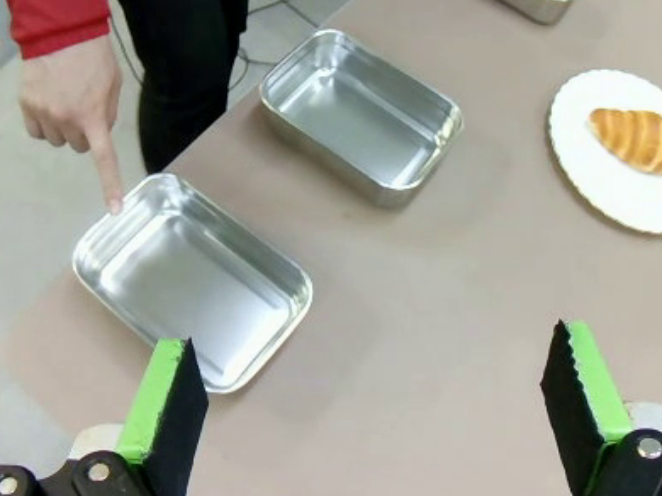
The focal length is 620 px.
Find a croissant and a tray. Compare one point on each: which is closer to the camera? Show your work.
Croissant: pixel (637, 136), depth ≈ 63.8 cm
Tray: pixel (177, 267), depth ≈ 54.3 cm
Compare the depths: 54.3 < 63.8
Closer: tray
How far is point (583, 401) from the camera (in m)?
0.107
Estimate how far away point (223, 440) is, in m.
0.478
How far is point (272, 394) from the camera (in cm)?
50.2
